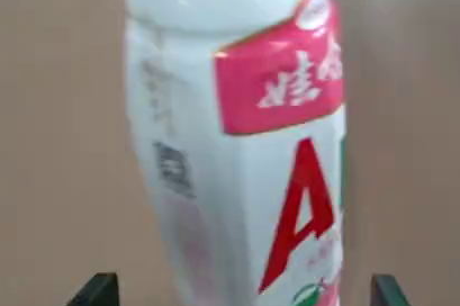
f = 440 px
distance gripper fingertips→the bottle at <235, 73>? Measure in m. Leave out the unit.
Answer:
0.094
